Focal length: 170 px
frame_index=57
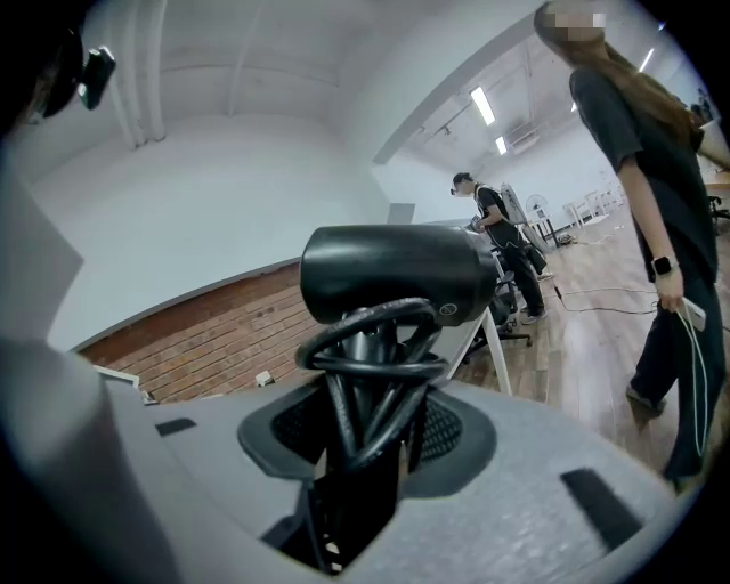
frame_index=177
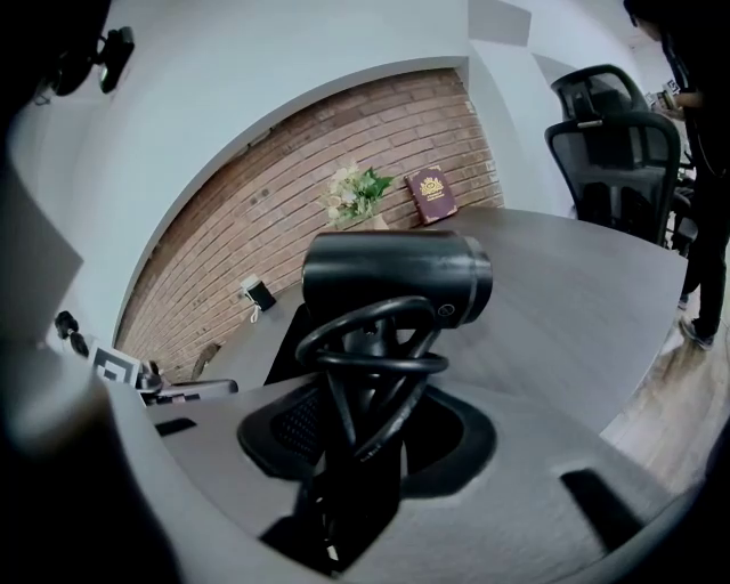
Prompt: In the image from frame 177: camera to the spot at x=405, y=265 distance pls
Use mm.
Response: 92

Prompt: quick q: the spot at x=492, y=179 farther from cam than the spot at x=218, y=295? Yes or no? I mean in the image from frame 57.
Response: yes

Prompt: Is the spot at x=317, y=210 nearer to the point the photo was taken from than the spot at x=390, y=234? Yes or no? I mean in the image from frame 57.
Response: no

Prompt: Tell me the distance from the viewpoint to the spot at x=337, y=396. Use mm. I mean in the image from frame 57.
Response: 79

